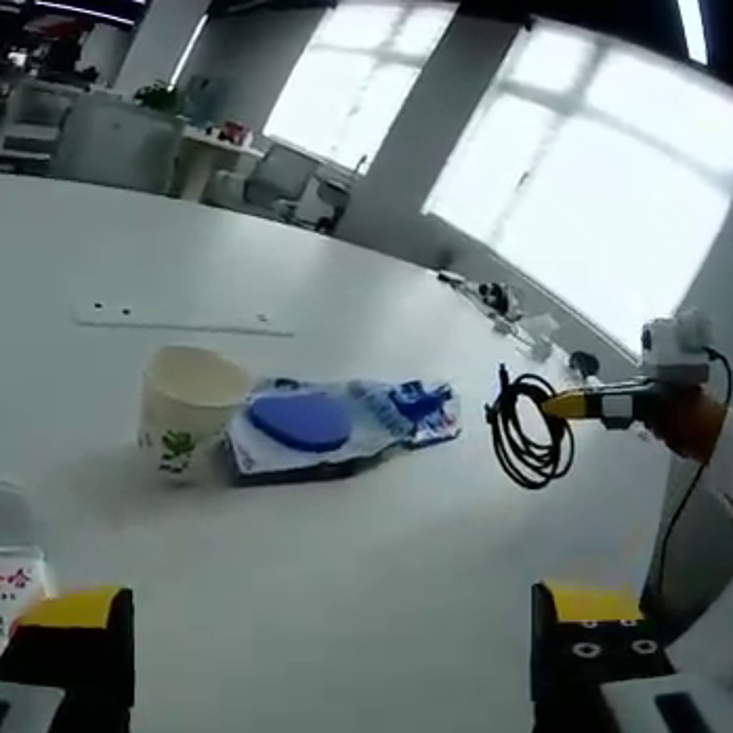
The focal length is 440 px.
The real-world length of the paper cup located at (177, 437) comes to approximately 9 centimeters.
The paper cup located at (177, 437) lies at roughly 27 centimeters from the camera.
